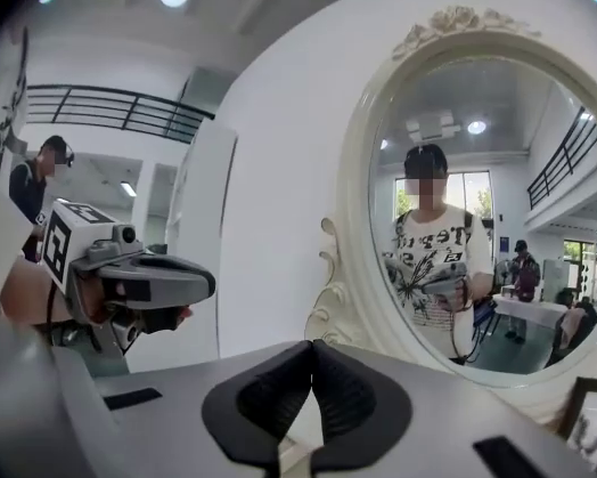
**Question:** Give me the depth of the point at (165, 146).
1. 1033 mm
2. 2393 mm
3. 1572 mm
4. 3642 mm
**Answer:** 2. 2393 mm

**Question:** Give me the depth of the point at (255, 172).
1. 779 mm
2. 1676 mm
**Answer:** 1. 779 mm

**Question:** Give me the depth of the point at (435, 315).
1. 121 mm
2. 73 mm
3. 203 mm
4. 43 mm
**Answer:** 3. 203 mm

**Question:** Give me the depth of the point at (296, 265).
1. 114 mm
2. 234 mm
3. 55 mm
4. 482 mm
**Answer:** 4. 482 mm

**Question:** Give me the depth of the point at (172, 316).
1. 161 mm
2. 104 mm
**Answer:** 1. 161 mm

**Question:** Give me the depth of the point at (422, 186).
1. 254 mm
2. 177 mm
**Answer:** 1. 254 mm

